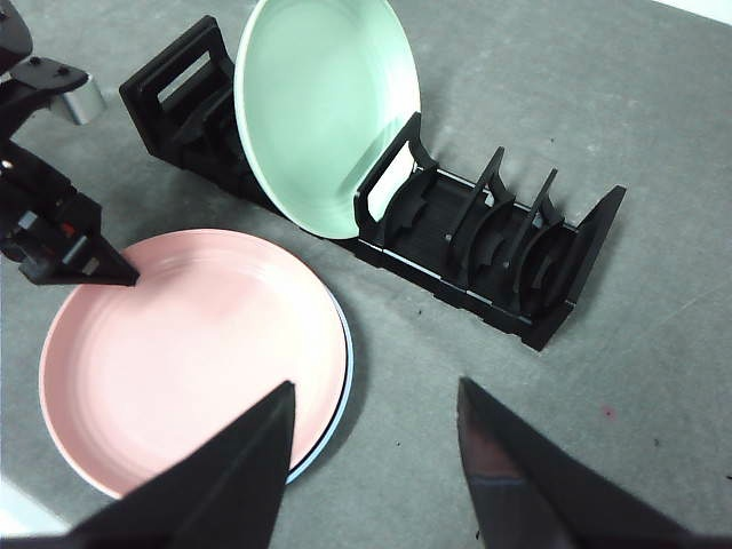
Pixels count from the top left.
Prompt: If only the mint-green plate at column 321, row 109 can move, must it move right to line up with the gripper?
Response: yes

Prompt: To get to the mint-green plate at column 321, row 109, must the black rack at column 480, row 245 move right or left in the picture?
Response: left

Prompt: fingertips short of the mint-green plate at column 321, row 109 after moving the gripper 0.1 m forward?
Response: yes

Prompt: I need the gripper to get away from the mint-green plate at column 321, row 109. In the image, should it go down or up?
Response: down

